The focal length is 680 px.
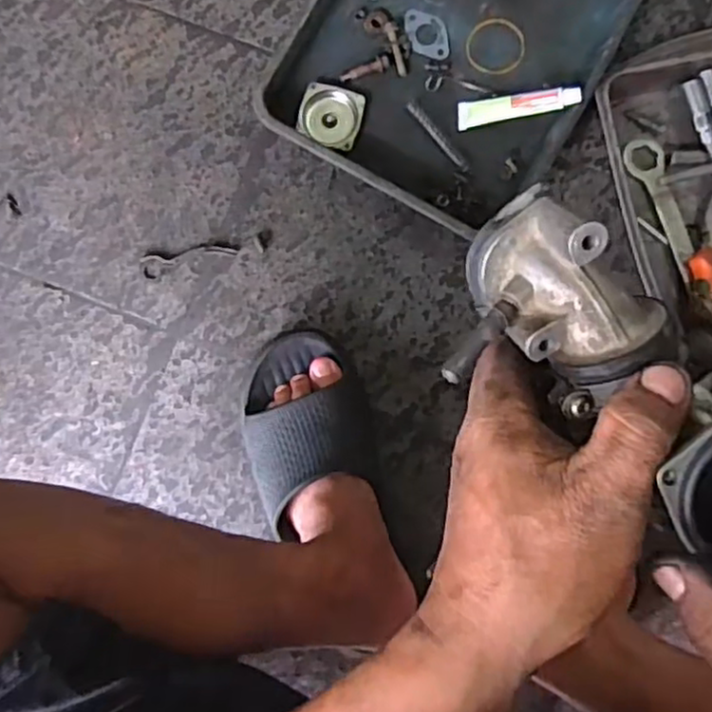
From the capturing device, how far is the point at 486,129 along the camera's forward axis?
65.5 cm

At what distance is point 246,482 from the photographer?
635 millimetres

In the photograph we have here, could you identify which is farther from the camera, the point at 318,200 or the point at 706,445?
the point at 318,200

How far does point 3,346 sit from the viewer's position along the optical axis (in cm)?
62.0

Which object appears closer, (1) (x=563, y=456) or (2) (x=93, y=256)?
(1) (x=563, y=456)

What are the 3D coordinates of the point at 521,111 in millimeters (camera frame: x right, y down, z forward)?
(155, -233, 633)

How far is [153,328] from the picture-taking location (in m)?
0.634

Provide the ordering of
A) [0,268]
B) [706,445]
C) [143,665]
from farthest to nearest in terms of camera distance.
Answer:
[0,268] → [143,665] → [706,445]

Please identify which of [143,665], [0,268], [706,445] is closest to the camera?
[706,445]

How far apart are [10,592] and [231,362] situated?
353 millimetres

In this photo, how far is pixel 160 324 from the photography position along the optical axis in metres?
0.634

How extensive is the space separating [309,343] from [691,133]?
1.384ft

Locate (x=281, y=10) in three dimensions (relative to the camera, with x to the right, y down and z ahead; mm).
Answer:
(-76, -352, 654)

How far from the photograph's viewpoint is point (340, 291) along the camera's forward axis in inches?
25.46

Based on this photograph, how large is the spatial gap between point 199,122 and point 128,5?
14.8 centimetres

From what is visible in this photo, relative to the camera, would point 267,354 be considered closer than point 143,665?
No

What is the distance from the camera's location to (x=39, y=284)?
62.6cm

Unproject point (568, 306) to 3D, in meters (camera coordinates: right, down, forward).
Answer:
(0.083, -0.021, 0.274)

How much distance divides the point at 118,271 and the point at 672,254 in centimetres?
52.8

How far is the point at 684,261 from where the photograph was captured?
0.651m

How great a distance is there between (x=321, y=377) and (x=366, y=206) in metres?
0.174

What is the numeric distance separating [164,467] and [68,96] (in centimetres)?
37.4

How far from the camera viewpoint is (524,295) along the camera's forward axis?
11.12 inches
